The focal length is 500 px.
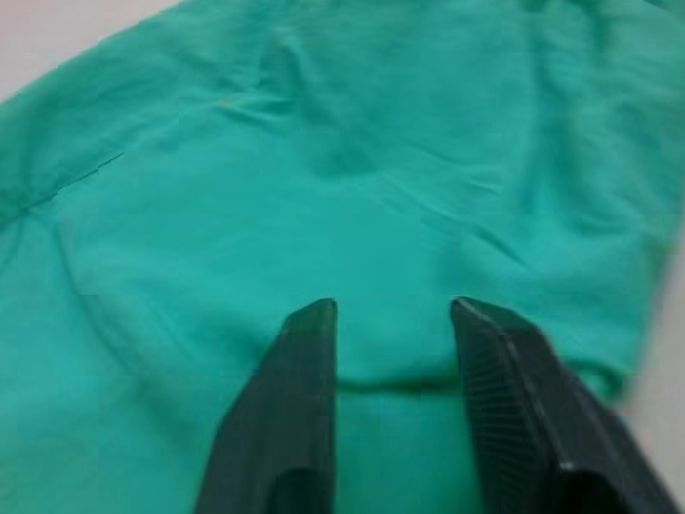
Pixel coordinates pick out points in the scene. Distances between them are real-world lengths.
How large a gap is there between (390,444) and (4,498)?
7.9 cm

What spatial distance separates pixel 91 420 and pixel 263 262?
0.182 ft

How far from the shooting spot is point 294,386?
69mm

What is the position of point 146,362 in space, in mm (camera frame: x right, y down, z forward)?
(-43, 23, 108)

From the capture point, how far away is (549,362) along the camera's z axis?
69 mm

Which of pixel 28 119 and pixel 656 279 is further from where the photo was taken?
pixel 28 119

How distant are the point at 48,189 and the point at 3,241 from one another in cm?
2.2

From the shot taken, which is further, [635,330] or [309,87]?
[309,87]

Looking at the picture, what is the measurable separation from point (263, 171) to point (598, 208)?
3.86 inches

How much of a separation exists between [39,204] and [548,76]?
0.174 meters

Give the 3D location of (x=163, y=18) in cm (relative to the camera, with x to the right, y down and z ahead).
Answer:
(-6.9, -9.1, 19.0)

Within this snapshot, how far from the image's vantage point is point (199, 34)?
0.619 ft

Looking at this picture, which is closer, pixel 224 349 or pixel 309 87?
pixel 224 349

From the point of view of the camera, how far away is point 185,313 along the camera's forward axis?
116 millimetres

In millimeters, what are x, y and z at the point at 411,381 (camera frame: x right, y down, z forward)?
(14, 25, 100)

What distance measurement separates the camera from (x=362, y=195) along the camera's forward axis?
0.494 ft

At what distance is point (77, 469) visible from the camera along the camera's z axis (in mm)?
100

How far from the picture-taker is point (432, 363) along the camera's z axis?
0.100m

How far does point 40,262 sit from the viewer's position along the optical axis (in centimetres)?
14.3

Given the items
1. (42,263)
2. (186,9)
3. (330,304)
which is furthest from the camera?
(186,9)

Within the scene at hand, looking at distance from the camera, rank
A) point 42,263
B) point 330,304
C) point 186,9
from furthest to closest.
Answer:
1. point 186,9
2. point 42,263
3. point 330,304

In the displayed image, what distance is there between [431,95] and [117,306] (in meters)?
0.117

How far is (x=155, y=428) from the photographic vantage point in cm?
10.0
